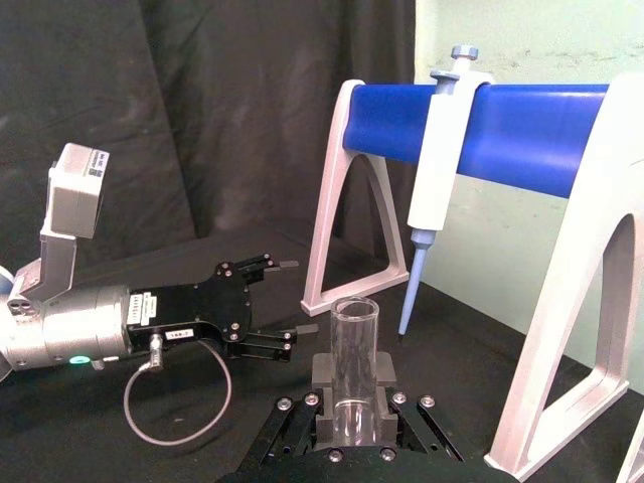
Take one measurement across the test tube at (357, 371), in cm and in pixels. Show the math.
Real span ≈ 1.5 cm
Edge pixels: (333, 371), (375, 371)
Span in the image = 375 - 333 = 42 px
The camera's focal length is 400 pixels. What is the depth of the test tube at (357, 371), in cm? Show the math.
Depth = focal length · real span / span in the image = 400 · 1.5 / 42 = 14.3 cm
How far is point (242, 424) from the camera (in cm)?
36.0
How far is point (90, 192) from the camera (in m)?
0.22
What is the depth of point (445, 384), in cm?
39.4
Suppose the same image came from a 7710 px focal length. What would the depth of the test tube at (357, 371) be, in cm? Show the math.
Depth = focal length · real span / span in the image = 7710 · 1.5 / 42 = 275.4 cm
